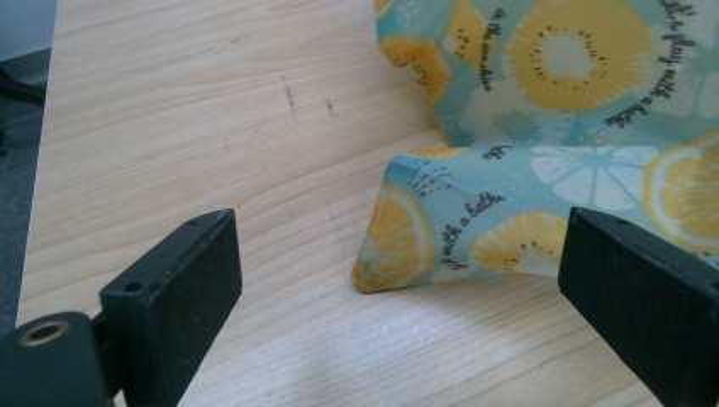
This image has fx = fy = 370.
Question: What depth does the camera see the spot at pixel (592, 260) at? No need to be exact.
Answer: about 8 cm

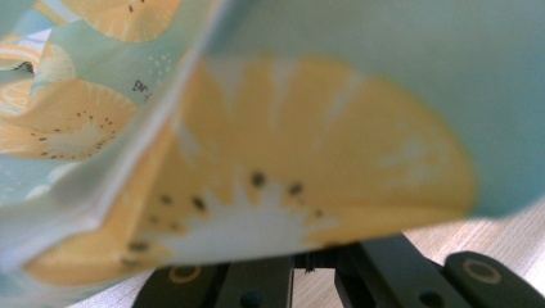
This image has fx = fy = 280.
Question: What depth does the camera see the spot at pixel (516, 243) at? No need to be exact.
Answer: about 14 cm

